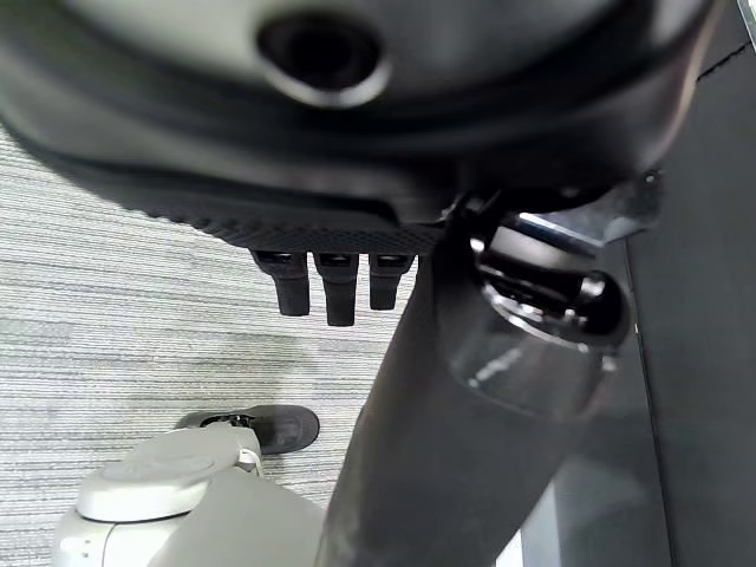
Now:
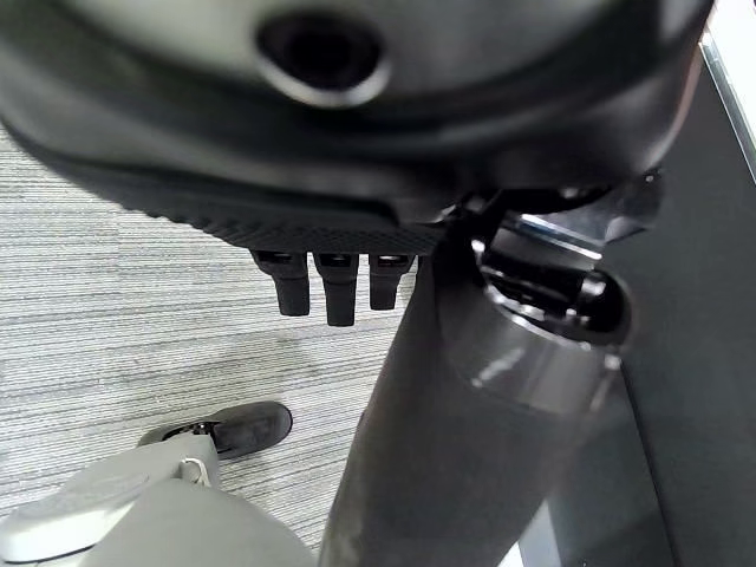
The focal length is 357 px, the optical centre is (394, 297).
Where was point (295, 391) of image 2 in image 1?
[326, 401]
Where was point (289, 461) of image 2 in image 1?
[307, 469]
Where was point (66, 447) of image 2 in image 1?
[111, 415]
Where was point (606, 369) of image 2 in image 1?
on the gripper
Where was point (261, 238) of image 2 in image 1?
on the gripper
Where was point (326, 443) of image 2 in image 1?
hidden
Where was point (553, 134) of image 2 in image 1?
on the gripper
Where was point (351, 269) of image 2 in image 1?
on the gripper
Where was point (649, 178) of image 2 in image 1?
on the gripper
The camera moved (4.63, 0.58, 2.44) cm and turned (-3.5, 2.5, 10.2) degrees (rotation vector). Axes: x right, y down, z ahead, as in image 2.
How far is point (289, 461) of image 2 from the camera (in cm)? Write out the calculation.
In image 1: (307, 469)
Lens distortion: small
Without the rotation = (307, 469) rotated by (3.5, -2.5, -10.2) degrees = (323, 458)
Shift in x = 323 - 289 = 34 px
Pixels from centre = 323 - 394 = -71 px
Depth = (focal length * move right - pixels from centre * move ahead) / shift = (357 * 4.63 - (-71) * 2.44) / 34 = (1652.91 - (-173.24)) / 34 = 1826.15 / 34 = 53.7 cm
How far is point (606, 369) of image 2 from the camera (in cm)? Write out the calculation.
In image 1: it moves with the camera, so can't triangulate
Depth ~ 6.1 cm
